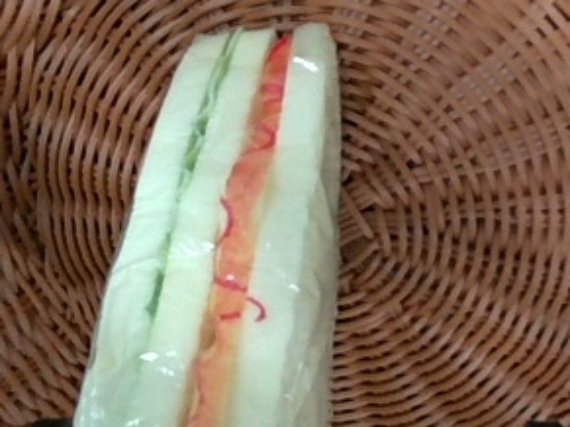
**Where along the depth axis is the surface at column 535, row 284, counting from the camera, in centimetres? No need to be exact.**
24 cm.

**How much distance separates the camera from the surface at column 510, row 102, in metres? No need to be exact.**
0.23 m.

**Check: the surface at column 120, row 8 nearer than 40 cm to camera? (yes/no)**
Yes.

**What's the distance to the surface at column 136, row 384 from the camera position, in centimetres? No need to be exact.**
19 cm.

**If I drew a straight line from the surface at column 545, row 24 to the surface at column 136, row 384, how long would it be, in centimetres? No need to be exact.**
15 cm.

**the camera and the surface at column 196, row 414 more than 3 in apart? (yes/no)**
Yes.

